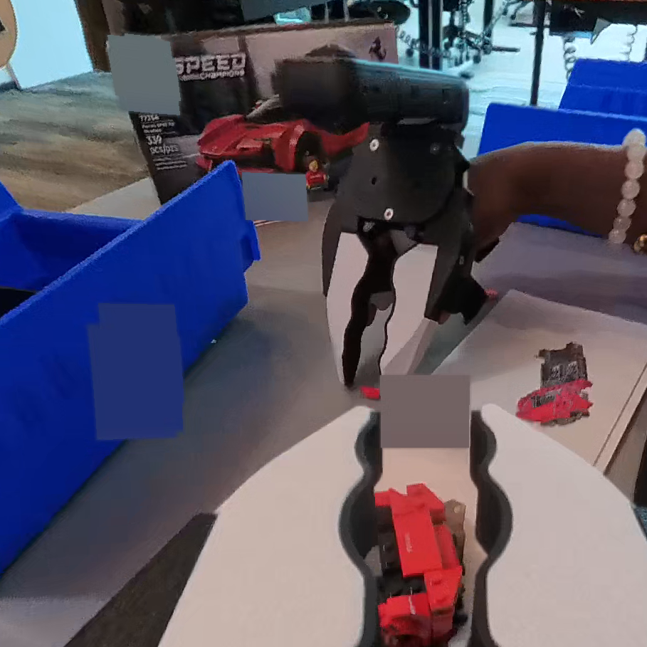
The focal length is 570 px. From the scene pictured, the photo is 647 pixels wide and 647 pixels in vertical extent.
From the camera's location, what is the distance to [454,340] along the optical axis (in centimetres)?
40.4

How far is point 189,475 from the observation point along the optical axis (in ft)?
1.053

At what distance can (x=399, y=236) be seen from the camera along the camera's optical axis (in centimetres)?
37.6

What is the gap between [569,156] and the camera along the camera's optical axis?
1.219 ft

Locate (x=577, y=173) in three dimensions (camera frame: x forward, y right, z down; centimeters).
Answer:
(36.8, 16.5, -9.1)

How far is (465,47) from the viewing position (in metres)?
4.520

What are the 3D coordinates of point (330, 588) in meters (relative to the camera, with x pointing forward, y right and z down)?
(0.075, 0.001, 0.037)

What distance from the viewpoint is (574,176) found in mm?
369

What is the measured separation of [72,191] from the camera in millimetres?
3065

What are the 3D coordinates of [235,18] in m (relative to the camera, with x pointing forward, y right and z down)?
(2.517, -0.265, -1.060)

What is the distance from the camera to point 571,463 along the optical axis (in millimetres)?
96

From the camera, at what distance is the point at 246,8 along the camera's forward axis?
247.8 centimetres
